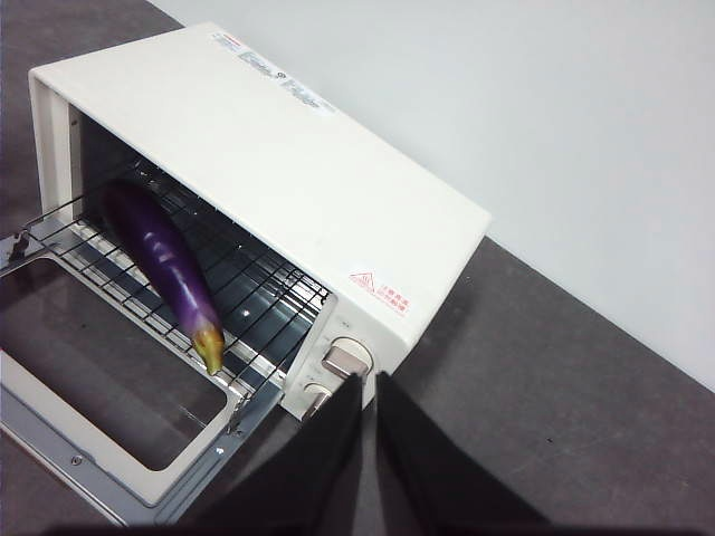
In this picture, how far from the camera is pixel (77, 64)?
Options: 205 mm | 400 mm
400 mm

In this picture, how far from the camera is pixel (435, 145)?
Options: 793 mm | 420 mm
793 mm

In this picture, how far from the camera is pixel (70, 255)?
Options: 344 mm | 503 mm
503 mm

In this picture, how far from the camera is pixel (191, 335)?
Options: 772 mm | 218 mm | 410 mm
410 mm

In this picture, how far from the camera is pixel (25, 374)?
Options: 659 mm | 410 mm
410 mm

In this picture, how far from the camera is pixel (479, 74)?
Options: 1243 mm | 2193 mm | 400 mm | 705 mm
705 mm

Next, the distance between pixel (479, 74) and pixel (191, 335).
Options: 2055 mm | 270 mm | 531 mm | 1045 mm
531 mm

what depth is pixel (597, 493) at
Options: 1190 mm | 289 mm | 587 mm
587 mm

